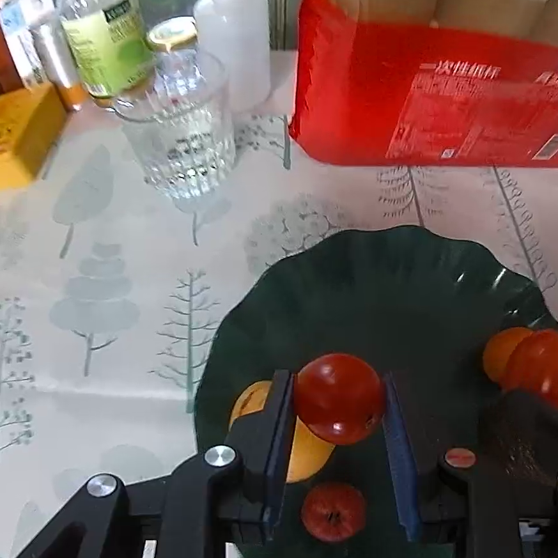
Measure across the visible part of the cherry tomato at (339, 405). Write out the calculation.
Physical span ≈ 2.8 cm
Endpoints: (339, 353), (339, 444)
Span in the image = 444 - 353 = 91 px
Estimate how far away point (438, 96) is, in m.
0.23
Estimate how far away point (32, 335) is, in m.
0.23
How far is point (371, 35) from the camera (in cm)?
17.9
